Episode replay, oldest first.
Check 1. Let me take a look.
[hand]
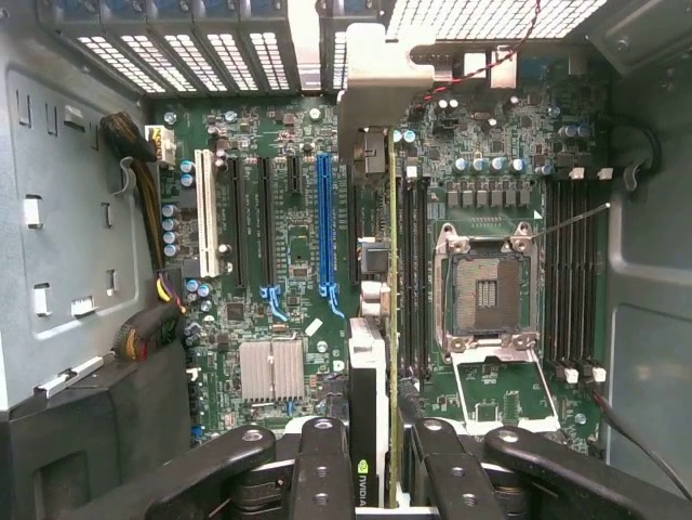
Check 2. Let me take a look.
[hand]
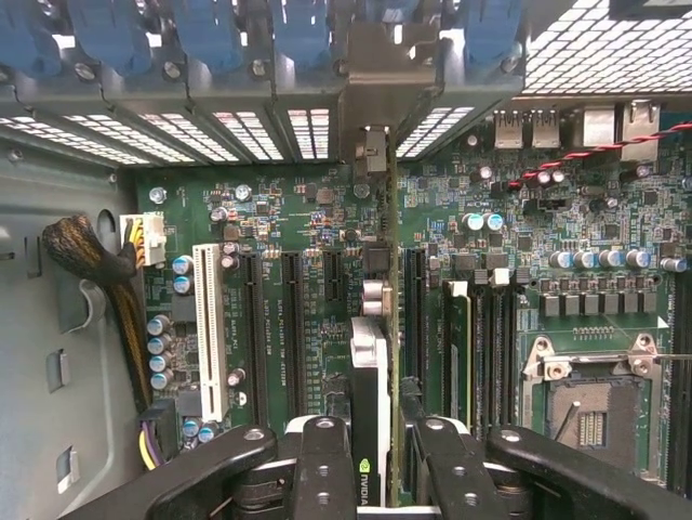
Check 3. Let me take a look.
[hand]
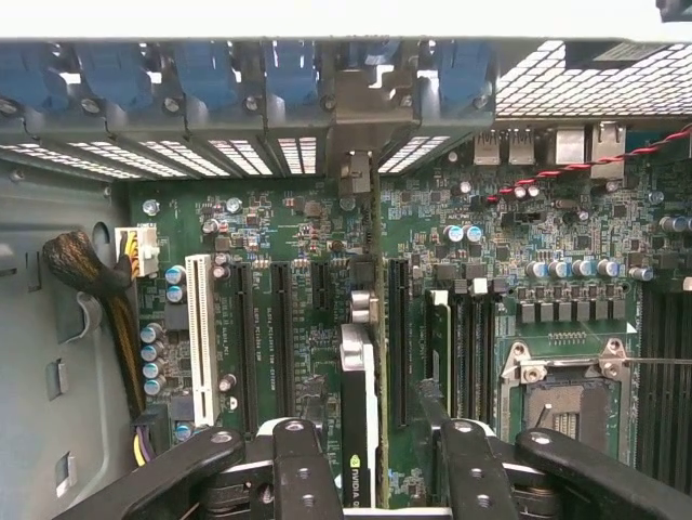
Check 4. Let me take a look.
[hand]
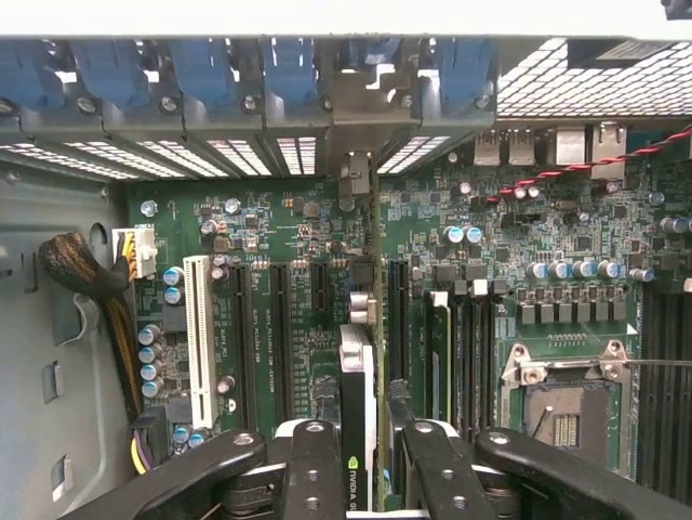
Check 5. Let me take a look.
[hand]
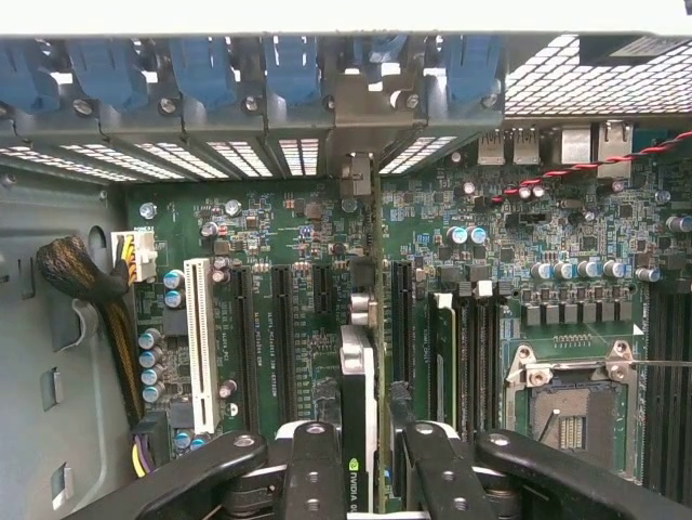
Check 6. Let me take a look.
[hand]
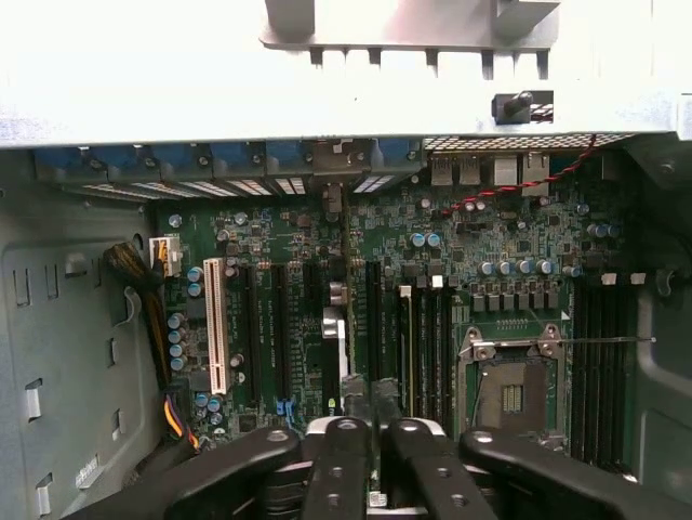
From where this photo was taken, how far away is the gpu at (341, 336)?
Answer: 21.3 cm
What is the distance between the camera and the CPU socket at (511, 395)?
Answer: 29.6 cm
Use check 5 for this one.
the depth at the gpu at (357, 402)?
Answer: 14.5 cm
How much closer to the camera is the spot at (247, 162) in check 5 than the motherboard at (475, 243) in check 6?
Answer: 12.8 cm
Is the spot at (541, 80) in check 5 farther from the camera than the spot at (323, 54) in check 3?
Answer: Yes
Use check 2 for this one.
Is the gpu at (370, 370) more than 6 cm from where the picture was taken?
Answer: Yes
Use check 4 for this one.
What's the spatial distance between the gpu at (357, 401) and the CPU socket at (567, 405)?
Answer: 15.8 cm
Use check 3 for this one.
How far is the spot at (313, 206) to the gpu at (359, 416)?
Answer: 11.2 cm
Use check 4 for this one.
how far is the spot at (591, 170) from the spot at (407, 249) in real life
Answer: 9.5 cm
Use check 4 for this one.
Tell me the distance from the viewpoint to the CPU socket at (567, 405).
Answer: 23.7 cm
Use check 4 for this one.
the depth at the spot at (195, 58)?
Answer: 9.3 cm
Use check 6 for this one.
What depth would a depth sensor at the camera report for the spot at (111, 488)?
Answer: 21.2 cm
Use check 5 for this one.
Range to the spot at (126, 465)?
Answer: 21.3 cm
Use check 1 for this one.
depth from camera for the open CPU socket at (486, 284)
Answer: 31.1 cm
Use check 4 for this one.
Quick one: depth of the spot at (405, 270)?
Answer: 22.0 cm
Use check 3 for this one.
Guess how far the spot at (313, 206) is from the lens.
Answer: 22.2 cm
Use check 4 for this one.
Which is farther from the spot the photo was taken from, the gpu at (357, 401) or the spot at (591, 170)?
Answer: The spot at (591, 170)
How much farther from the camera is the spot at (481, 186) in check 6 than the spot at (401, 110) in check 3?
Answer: 16.7 cm
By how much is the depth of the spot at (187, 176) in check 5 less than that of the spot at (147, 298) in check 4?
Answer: 2.9 cm
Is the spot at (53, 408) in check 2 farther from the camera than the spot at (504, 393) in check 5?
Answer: No
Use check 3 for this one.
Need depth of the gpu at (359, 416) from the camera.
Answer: 15.1 cm
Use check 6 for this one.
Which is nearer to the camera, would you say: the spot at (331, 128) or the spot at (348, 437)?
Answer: The spot at (348, 437)
